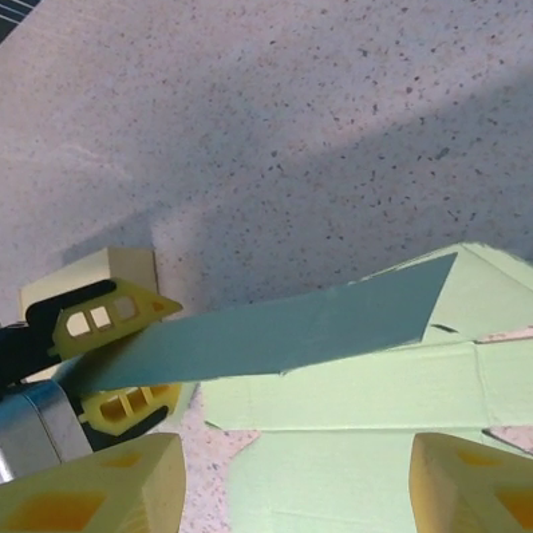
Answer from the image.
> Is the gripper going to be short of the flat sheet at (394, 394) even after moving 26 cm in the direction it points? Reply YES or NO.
NO
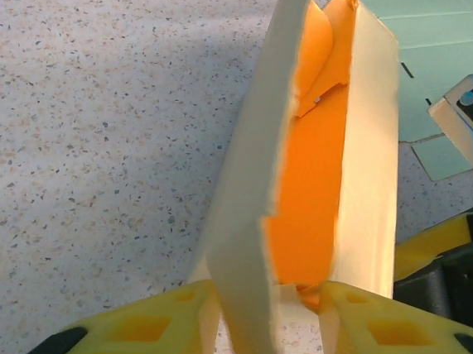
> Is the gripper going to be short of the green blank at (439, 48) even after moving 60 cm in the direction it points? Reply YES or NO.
NO
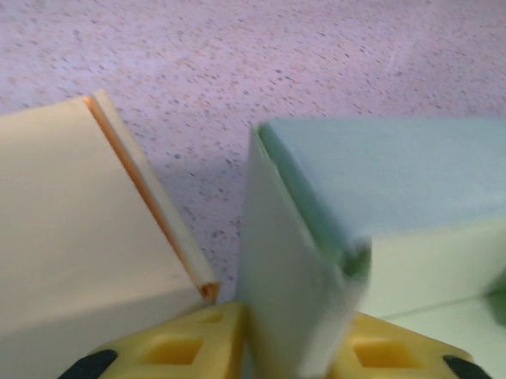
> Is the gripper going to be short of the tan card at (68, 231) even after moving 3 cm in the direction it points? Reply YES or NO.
NO
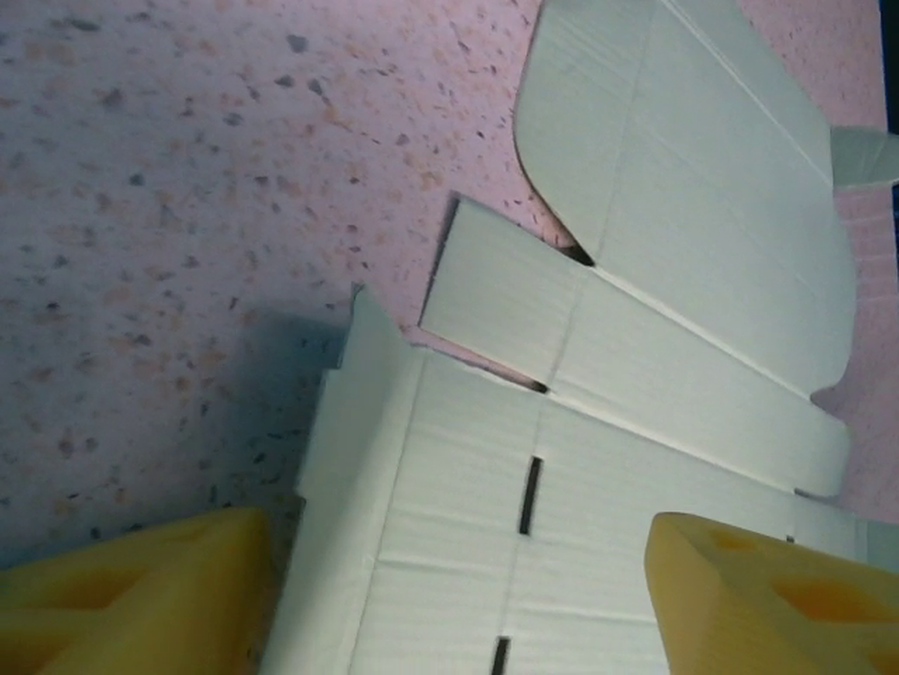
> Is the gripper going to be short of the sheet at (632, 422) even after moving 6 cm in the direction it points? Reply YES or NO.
YES
